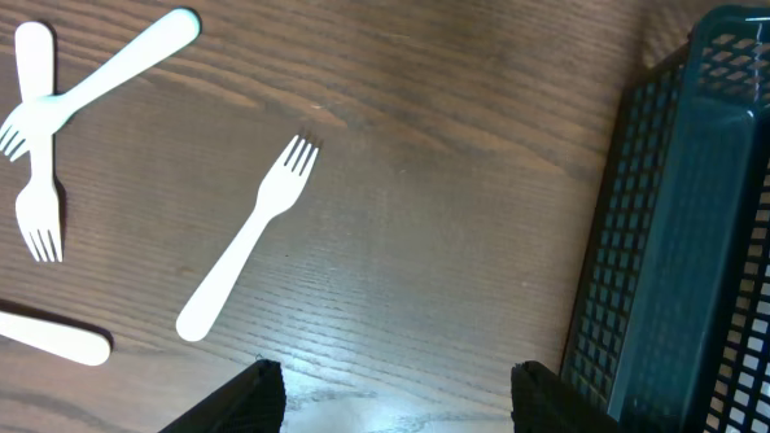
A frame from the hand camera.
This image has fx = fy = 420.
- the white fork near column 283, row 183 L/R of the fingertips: Left
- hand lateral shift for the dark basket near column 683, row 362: Right by 21.6 cm
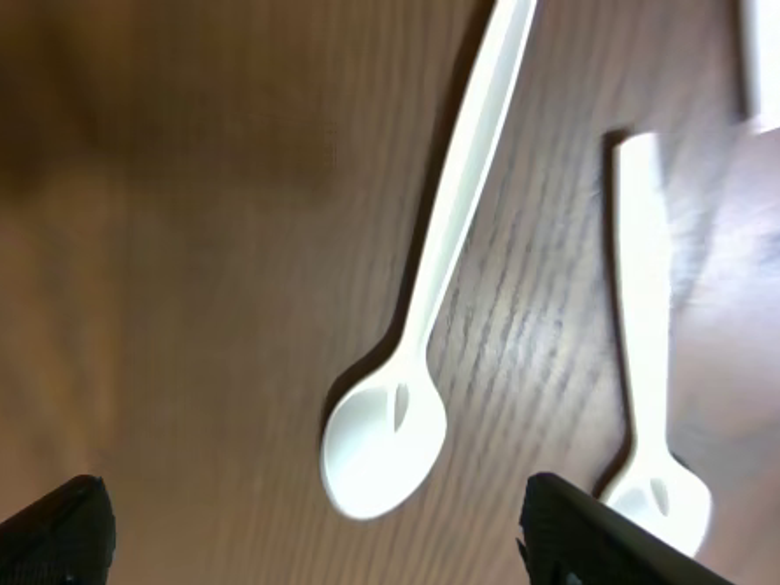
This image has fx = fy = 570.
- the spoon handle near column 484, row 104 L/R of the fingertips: Right
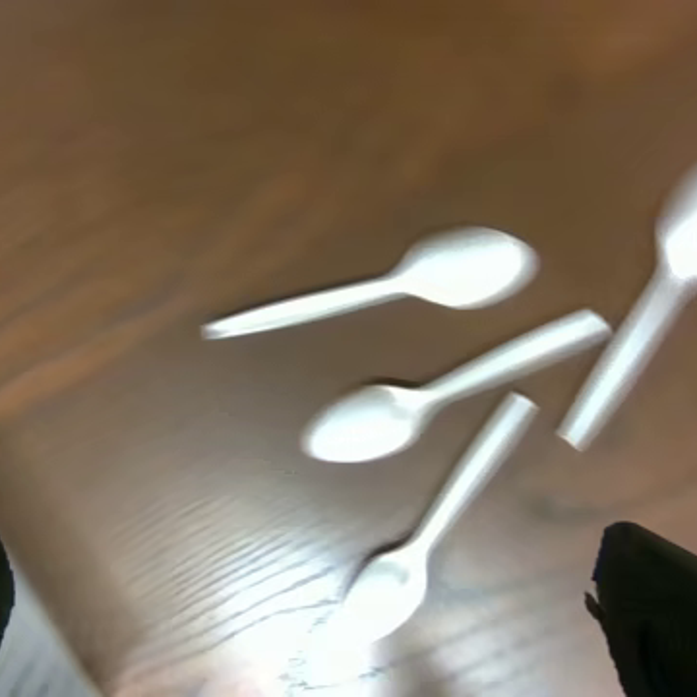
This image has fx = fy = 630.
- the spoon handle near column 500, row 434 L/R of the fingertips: Right
